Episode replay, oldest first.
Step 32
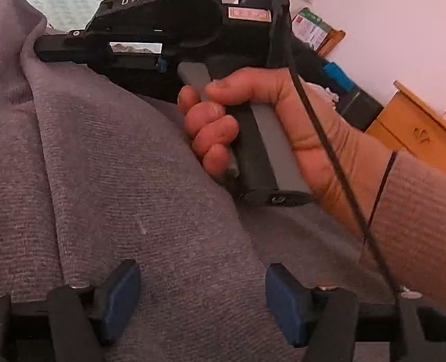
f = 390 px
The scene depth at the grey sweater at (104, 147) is 18cm.
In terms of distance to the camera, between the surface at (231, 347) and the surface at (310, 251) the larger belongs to the surface at (310, 251).
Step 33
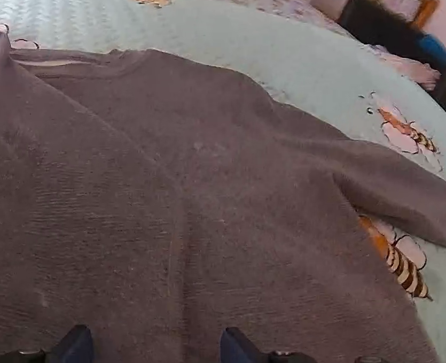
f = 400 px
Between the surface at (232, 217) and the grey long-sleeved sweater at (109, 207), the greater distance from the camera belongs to the surface at (232, 217).
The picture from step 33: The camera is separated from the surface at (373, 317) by 20cm.
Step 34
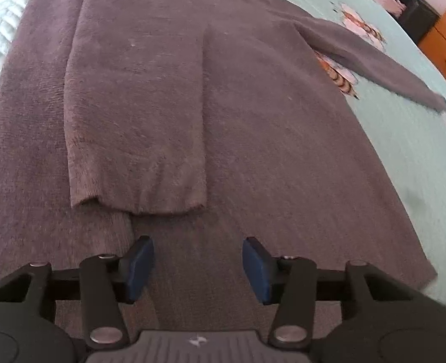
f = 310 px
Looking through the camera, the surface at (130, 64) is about 21cm away.
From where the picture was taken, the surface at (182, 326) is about 14cm away.
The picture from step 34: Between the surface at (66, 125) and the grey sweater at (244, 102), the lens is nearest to the surface at (66, 125).
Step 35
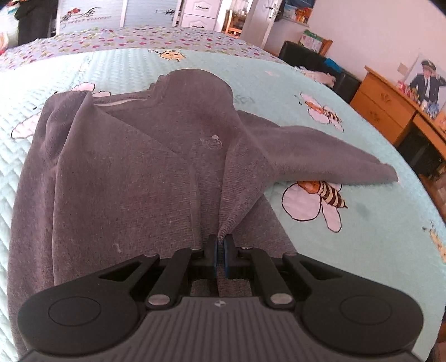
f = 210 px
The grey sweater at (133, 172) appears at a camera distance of 17cm.
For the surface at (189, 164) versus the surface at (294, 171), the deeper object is the surface at (294, 171).
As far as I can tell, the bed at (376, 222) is 23cm from the camera.
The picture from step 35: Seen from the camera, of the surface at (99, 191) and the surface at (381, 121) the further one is the surface at (381, 121).
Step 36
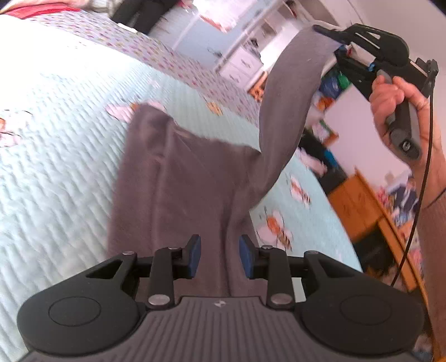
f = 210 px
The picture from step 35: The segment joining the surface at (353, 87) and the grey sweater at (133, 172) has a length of 141cm.
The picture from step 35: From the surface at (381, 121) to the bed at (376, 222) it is 111cm.
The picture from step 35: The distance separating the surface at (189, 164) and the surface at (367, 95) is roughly 134cm.
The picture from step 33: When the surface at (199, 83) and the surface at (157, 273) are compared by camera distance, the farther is the surface at (199, 83).
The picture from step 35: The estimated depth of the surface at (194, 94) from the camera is 27cm.
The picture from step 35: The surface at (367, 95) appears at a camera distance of 95cm.
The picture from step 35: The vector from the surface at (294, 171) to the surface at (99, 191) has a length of 20cm.
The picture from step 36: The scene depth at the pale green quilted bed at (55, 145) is 22cm.
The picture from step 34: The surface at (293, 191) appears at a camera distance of 21cm.
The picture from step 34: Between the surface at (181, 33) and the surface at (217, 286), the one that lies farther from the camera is the surface at (181, 33).
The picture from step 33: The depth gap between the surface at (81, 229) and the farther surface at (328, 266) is 6cm.
